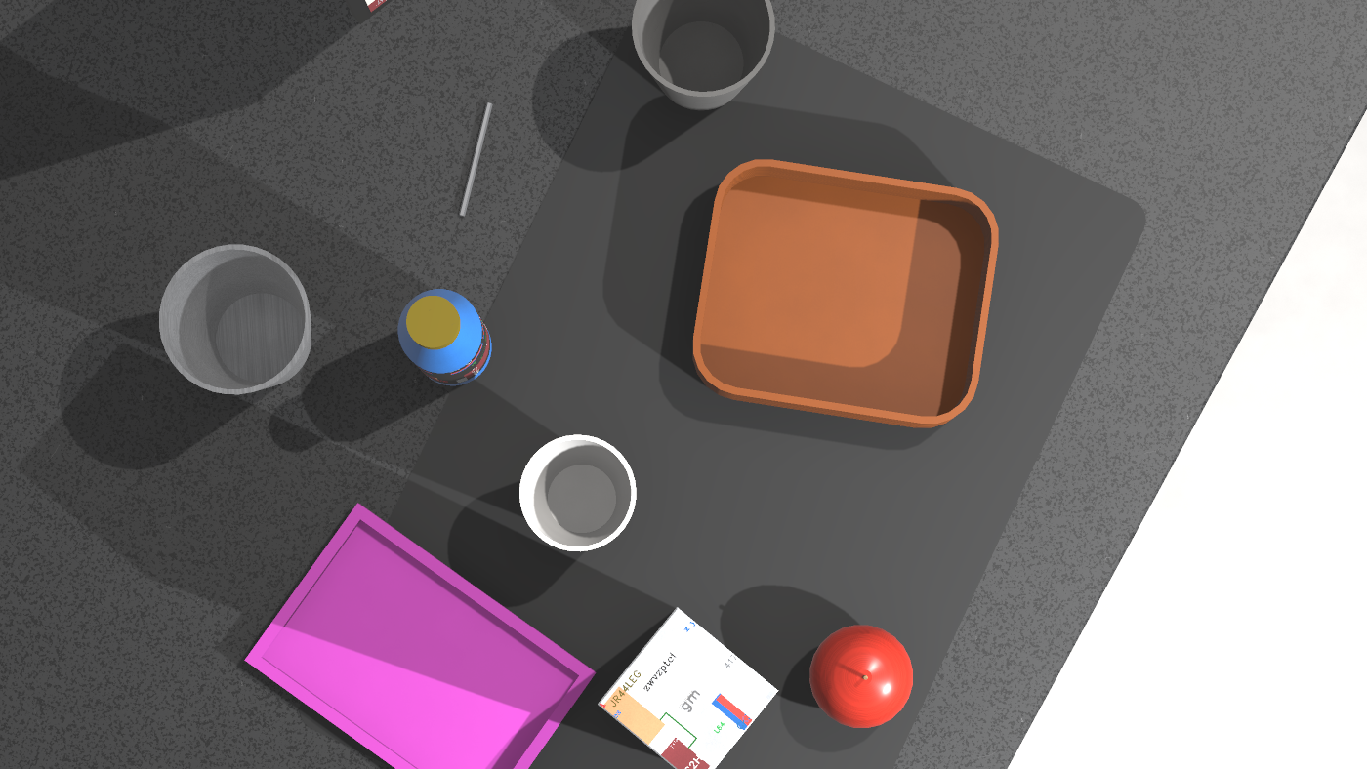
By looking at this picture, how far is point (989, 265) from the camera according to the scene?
1699 millimetres

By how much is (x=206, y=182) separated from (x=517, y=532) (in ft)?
0.963

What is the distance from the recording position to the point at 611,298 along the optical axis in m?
1.737

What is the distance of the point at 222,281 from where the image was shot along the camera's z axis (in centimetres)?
168.5

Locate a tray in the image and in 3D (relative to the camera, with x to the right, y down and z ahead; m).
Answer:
(416, 657), at (-0.164, 0.168, 1.715)

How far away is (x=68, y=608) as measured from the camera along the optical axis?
1.720 m

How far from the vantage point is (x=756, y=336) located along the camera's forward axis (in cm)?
173.3

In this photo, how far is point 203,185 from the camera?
1.742 m

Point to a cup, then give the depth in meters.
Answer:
(235,320), 1.731 meters

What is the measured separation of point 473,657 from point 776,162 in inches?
14.05

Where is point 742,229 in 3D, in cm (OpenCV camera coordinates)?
(3.7, -9.7, 173.8)

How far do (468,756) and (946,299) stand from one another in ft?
1.344

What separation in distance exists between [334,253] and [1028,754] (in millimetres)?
1040

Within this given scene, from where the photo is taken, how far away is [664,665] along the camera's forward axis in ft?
5.047

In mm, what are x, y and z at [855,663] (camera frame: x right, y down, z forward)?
(103, 166, 1663)

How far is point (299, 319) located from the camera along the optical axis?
5.681 feet
